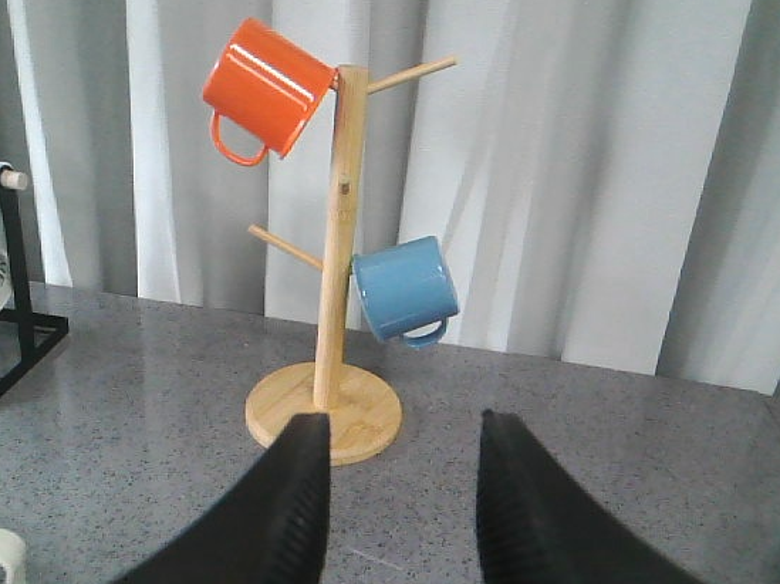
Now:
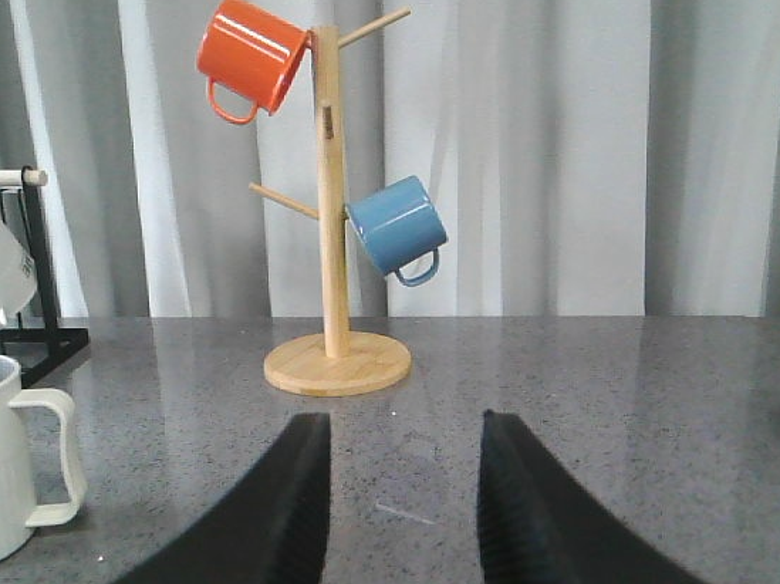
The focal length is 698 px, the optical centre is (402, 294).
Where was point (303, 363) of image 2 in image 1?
[288, 411]
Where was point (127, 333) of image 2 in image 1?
[109, 322]
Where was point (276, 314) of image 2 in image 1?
[269, 313]
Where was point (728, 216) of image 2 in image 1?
[766, 294]
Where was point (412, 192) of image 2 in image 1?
[425, 258]
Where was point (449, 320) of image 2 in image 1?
[449, 351]
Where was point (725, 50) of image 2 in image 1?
out of view
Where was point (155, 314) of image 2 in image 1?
[142, 294]
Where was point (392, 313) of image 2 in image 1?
hidden
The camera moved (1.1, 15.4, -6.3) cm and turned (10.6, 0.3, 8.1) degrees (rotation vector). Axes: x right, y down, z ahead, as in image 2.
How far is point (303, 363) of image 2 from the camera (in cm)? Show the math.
In image 1: (288, 411)
Lens distortion: small
Corrected for the turn = (288, 411) rotated by (-10.6, -0.3, -8.1) degrees = (306, 566)
Disparity in y = 566 - 363 = 203 px
Pixels from centre = 566 - 294 = 272 px
Depth = (focal length · move down - pixels from centre · move ahead) / disparity = (698 · 15.4 - 272 · (-6.3)) / 203 = (10749.2 - (-1713.6)) / 203 = 12462.8 / 203 = 61.4 cm
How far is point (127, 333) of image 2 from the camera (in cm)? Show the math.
In image 1: (109, 322)
Lens distortion: small
Corrected for the turn = (109, 322) rotated by (-10.6, -0.3, -8.1) degrees = (112, 497)
Disparity in y = 497 - 333 = 164 px
Pixels from centre = 497 - 294 = 203 px
Depth = (focal length · move down - pixels from centre · move ahead) / disparity = (698 · 15.4 - 203 · (-6.3)) / 164 = (10749.2 - (-1278.9)) / 164 = 12028.1 / 164 = 73.3 cm
